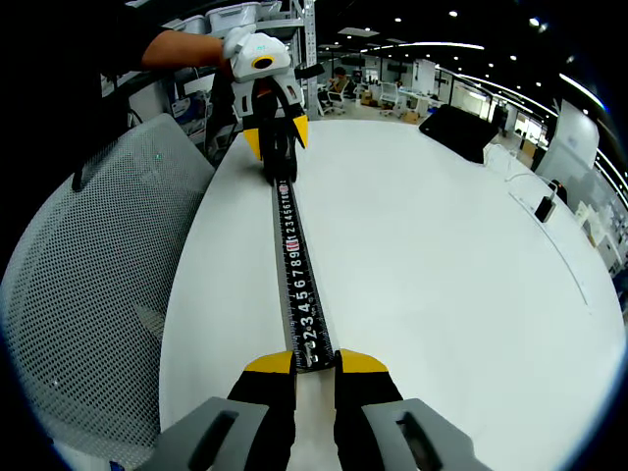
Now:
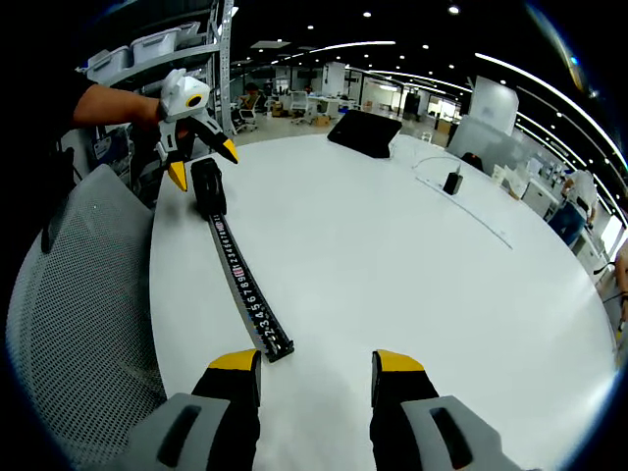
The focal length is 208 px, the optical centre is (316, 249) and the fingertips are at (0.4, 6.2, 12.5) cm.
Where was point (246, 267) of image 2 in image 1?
[303, 241]
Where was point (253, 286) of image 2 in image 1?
[306, 266]
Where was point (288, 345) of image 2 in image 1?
[331, 359]
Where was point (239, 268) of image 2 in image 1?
[295, 240]
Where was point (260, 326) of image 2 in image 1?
[300, 323]
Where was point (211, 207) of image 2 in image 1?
[279, 172]
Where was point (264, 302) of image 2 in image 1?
[314, 292]
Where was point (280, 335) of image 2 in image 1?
[323, 344]
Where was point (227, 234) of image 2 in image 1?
[290, 199]
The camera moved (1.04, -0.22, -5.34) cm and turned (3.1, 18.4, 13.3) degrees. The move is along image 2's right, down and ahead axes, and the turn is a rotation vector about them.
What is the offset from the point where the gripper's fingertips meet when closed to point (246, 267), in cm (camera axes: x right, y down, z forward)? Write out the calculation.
Match in image 1: (303, 241)
Lens distortion: too large to triangulate
Estimated depth ≈ 22.2 cm
Right of the camera ≈ -7.7 cm
Down from the camera ≈ 2.0 cm
Offset = (right, down, depth) - fingertips = (-7.7, 2.0, 22.2) - (0.4, 6.2, 12.5) = (-8.1, -4.2, 9.7) cm
Between the fingers? no
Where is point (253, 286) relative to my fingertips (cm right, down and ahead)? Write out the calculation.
Match in image 1: (306, 266)
Lens distortion: too large to triangulate
Estimated depth ≈ 20.4 cm
Right of the camera ≈ -6.4 cm
Down from the camera ≈ 3.8 cm
Offset = (right, down, depth) - fingertips = (-6.4, 3.8, 20.4) - (0.4, 6.2, 12.5) = (-6.8, -2.4, 7.9) cm
Between the fingers? no
